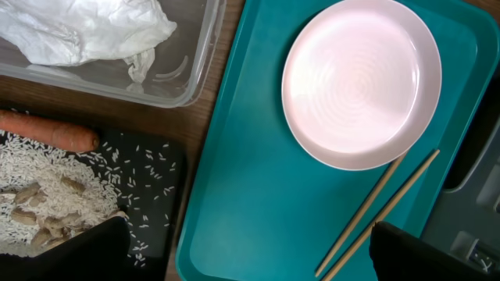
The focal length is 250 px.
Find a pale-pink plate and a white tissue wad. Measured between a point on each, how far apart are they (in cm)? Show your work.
Pale-pink plate: at (361, 82), depth: about 29.2 cm
White tissue wad: at (86, 31), depth: about 21.8 cm
Gap in the image plane: about 27.2 cm
Depth gap = 29.2 - 21.8 = 7.4 cm
Straight-line distance = sqrt(gap in the image plane^2 + depth gap^2) = sqrt(27.2^2 + 7.4^2) = 28.2 cm
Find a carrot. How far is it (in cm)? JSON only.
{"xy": [47, 130], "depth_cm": 24.3}
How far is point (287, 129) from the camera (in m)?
0.296
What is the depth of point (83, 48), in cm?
22.3
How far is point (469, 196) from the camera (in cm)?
29.8
